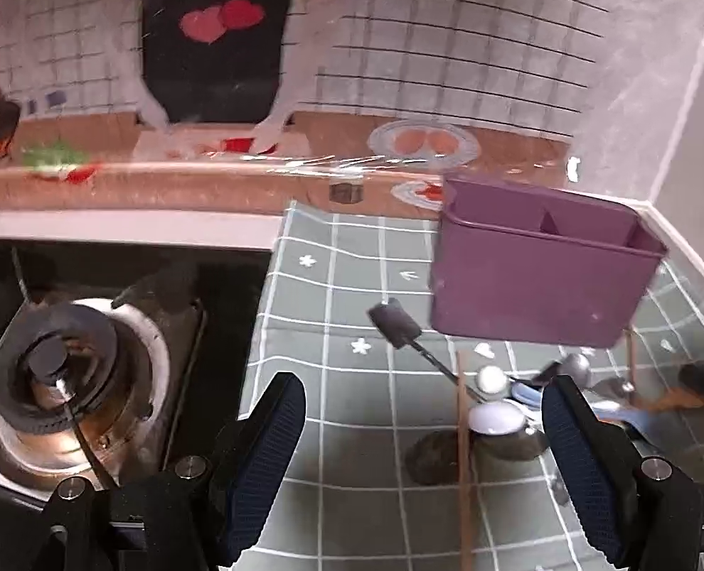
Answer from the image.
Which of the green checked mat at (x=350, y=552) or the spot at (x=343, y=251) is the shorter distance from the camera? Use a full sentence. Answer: The green checked mat at (x=350, y=552) and the spot at (x=343, y=251) differ in depth, and the closer of them is the green checked mat at (x=350, y=552).
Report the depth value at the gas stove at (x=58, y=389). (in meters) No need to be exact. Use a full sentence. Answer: The estimated depth of the gas stove at (x=58, y=389) from the camera is 0.25m.
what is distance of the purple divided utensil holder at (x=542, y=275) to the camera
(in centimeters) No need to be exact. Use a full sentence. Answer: Relative to the camera, the purple divided utensil holder at (x=542, y=275) sits at a depth of 31cm.
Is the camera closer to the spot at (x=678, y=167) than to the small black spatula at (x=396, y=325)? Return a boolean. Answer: false
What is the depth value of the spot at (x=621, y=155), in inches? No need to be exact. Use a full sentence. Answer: Seen from the camera, the spot at (x=621, y=155) lies at a depth of 17in.
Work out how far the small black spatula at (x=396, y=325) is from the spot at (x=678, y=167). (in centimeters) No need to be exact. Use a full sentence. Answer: The estimated distance from the spot at (x=678, y=167) to the small black spatula at (x=396, y=325) is 41cm.
